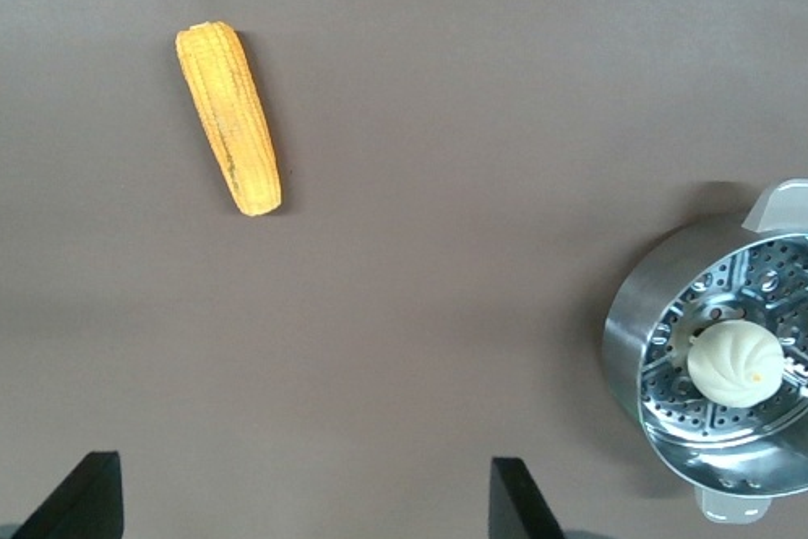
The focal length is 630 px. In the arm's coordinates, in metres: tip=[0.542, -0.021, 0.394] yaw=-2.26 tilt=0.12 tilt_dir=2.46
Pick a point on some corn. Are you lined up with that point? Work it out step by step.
Corn: at (210, 52)
Going straight down, the gripper lands at: (334, 206)
Gap right in the picture ~ -0.090 m
Gap up in the picture ~ 0.127 m
Picture right, in the arm's axes = (cos(yaw), sin(yaw)) = (cos(-2.26), sin(-2.26)) = (-0.636, -0.772)
Picture up, in the arm's axes = (-sin(yaw), cos(yaw)) = (0.772, -0.636)
Move = gap right * picture right + gap up * picture up = -0.090 * (-0.636, -0.772) + 0.127 * (0.772, -0.636) = (0.155, -0.011) m
Target = tip + move = (0.542, -0.021) + (0.155, -0.011) = (0.697, -0.032) m
Distance to move = sqrt(0.155**2 + (-0.011)**2) = 0.155 m
Lined up (within 0.02 m)? 0.155 >= 0.02, so no
